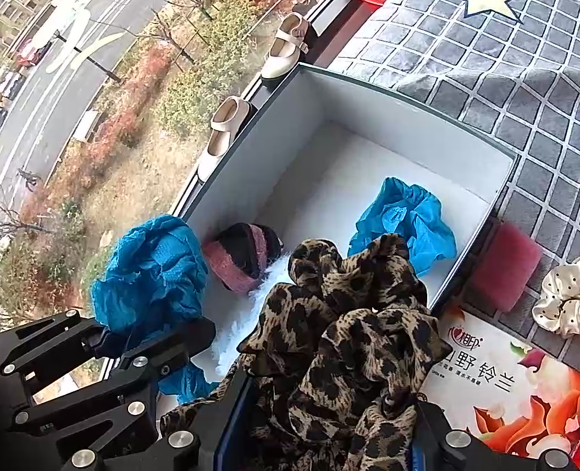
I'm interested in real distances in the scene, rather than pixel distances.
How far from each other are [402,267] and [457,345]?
0.459 ft

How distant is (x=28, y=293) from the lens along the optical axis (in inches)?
93.22

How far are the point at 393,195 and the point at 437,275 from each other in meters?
0.078

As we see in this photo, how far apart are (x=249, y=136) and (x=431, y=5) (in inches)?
13.10

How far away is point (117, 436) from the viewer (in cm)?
8.5

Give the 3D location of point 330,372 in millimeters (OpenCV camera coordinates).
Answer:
(11, 38, 89)

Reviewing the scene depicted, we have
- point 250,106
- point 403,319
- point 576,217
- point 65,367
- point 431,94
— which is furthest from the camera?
point 250,106

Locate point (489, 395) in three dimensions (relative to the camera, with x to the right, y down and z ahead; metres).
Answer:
(0.135, 0.105, 0.182)

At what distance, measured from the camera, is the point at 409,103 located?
0.772 feet

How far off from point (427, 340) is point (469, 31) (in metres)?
0.425

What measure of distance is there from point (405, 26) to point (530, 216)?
0.940ft

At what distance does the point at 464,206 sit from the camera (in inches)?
11.19

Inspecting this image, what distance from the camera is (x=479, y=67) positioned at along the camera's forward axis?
1.021ft

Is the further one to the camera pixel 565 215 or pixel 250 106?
pixel 250 106

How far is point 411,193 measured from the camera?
0.277 m

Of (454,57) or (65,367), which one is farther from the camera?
(454,57)

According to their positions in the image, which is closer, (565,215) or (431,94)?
(565,215)

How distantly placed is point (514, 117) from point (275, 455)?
37.2 centimetres

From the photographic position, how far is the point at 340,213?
1.069ft

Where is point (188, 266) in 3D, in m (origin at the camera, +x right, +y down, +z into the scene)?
(-0.047, 0.013, 0.151)

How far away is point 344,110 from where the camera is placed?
0.313 meters

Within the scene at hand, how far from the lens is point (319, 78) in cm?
28.1

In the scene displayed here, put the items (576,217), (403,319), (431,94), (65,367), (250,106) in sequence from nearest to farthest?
(403,319), (65,367), (576,217), (431,94), (250,106)
